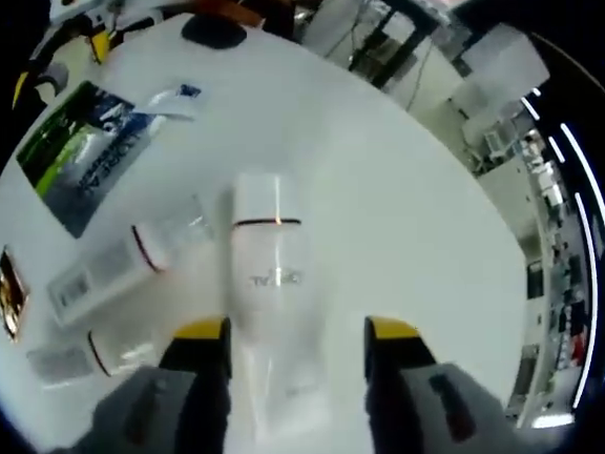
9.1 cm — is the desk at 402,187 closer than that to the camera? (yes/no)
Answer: no
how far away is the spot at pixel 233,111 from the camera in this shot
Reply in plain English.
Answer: Depth: 16.8 cm.
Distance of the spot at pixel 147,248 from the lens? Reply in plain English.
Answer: 9.2 cm, roughly.
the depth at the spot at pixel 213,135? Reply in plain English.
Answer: Roughly 15.5 cm from the viewpoint.
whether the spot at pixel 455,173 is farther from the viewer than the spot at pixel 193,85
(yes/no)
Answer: yes
